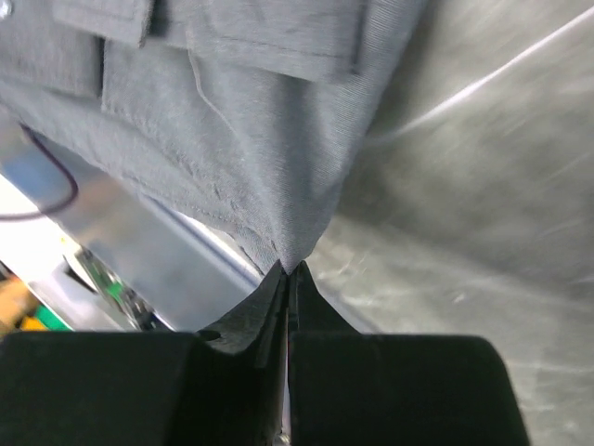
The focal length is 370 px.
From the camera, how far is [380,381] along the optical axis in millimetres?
31

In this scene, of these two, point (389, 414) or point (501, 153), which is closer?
point (389, 414)

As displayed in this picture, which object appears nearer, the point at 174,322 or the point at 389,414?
the point at 389,414

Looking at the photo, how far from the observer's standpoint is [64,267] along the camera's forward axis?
1310mm

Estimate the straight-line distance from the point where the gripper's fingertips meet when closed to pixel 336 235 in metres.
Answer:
0.051

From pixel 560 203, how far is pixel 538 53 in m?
0.047

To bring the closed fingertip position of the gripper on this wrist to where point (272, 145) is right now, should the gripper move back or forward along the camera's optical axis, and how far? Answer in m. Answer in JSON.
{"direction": "back", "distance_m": 0.035}

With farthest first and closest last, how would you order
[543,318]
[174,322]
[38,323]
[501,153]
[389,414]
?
1. [38,323]
2. [174,322]
3. [543,318]
4. [501,153]
5. [389,414]

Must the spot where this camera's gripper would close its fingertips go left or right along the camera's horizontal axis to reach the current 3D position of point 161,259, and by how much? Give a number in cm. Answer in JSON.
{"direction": "left", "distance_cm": 16.5}

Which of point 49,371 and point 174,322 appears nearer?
point 49,371

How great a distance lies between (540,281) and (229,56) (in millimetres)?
133

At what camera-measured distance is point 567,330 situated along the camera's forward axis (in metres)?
0.141

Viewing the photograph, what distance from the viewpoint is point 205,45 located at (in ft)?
0.347

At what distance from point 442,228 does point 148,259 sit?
1.391 feet

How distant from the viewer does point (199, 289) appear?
41.9 centimetres

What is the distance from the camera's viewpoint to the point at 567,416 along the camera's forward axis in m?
0.174

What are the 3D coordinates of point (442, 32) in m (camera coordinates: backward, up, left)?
(-0.102, 0.053, -0.039)

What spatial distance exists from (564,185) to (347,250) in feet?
0.352

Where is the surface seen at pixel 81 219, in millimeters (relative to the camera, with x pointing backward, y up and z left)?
(-586, 2, 361)

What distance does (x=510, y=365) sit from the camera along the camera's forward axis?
175 millimetres

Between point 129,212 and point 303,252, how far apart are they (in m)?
0.321

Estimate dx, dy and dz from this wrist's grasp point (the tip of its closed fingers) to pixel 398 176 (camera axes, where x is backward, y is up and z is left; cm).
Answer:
(0.5, 3.6, -4.3)

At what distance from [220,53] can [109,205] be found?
379 millimetres

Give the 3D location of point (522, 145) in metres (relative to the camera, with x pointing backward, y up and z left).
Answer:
(-0.108, 0.023, -0.065)

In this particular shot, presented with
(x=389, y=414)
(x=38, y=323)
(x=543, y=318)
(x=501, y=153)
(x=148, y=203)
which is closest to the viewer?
(x=389, y=414)

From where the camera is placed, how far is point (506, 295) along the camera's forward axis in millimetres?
149

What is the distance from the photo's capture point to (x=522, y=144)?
108mm
